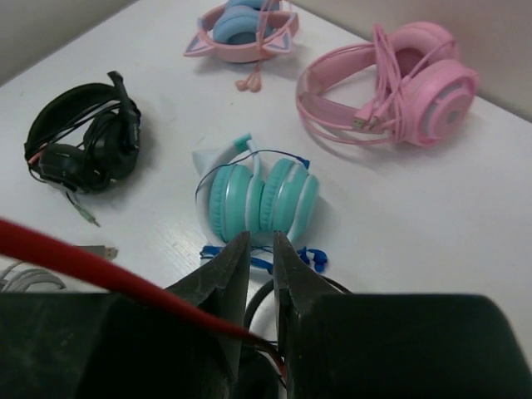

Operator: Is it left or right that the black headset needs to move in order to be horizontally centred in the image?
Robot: right
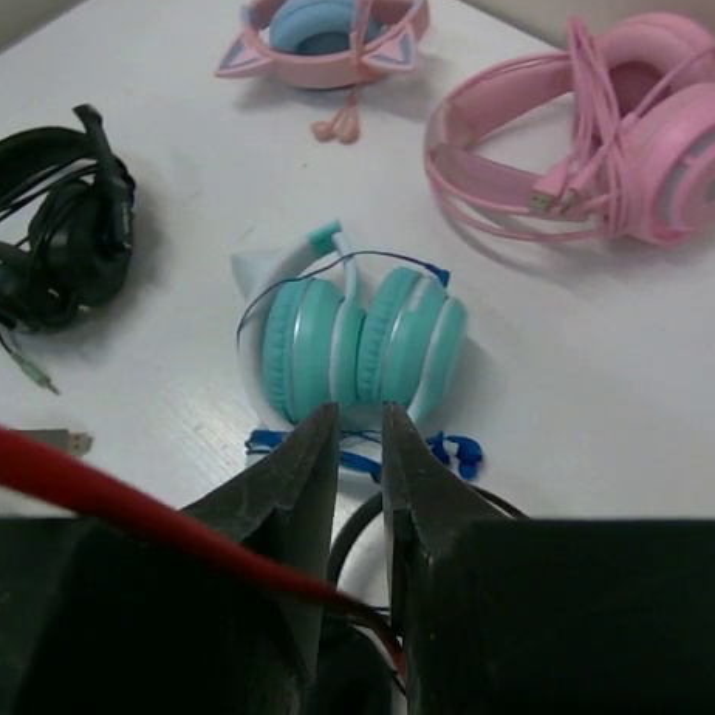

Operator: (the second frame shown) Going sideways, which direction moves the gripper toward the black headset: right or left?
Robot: left
